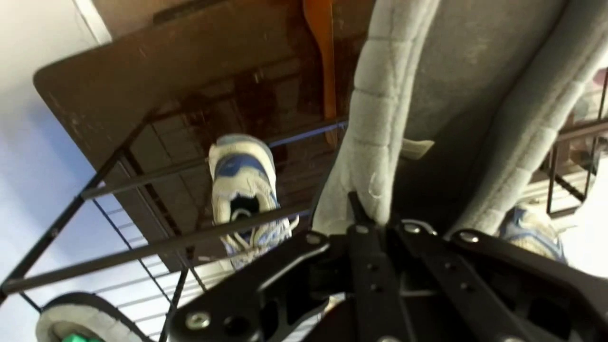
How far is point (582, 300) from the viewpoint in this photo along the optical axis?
0.301 ft

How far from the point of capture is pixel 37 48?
36.15 inches

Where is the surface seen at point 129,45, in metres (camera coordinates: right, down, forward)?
(-0.280, -0.202, 0.553)

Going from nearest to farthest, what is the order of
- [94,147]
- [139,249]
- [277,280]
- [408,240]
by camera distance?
1. [277,280]
2. [408,240]
3. [139,249]
4. [94,147]

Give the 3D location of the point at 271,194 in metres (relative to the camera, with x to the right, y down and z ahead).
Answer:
(-0.043, 0.028, 0.447)

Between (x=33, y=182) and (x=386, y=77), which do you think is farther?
(x=33, y=182)

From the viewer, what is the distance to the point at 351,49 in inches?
22.69

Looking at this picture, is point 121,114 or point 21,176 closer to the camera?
point 121,114

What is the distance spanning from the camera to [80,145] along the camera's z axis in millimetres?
641

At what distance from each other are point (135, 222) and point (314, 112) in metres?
0.447

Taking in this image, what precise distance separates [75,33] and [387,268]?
1.358 meters

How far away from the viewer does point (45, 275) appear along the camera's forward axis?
370 millimetres

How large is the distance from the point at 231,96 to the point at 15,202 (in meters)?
0.528

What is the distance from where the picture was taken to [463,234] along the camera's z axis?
122mm

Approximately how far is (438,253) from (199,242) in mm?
296

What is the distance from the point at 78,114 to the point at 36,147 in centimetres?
30.0

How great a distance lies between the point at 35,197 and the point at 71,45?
21.80 inches

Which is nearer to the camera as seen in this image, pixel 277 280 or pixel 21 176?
pixel 277 280

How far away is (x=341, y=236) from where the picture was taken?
13.2cm

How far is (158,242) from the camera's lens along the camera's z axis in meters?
0.359

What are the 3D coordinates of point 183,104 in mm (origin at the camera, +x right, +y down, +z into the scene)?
(-214, -120, 609)

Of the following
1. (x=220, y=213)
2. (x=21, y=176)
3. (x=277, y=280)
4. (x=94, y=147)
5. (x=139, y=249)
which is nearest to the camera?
(x=277, y=280)

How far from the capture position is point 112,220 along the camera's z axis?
0.737 meters
